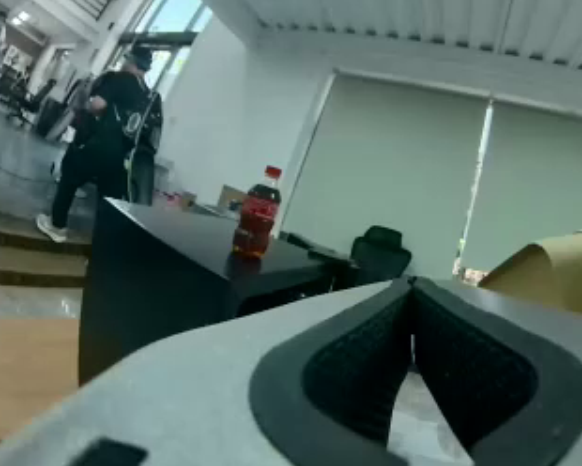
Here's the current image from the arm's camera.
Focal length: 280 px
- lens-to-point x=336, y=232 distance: 2.7 meters
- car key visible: N
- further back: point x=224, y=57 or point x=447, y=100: point x=224, y=57
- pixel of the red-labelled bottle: x=254, y=218
